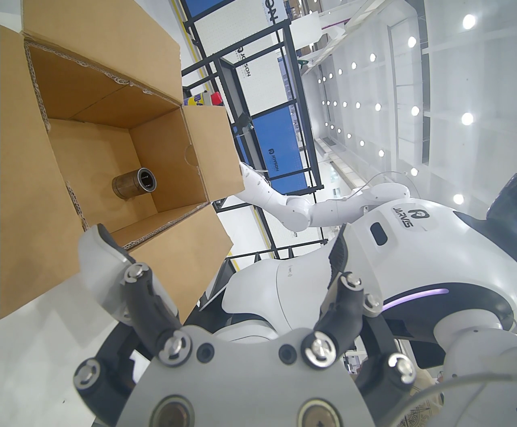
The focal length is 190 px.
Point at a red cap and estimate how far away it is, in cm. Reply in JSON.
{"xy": [216, 97], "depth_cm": 61.4}
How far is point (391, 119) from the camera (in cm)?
432.1
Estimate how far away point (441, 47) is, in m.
3.062
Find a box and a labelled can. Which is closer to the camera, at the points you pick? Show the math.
Box: at (92, 108), depth ≈ 31.5 cm
Labelled can: at (140, 181), depth ≈ 37.8 cm
Comparison: 31.5 < 37.8
Closer to the camera: box
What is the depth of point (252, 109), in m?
2.855
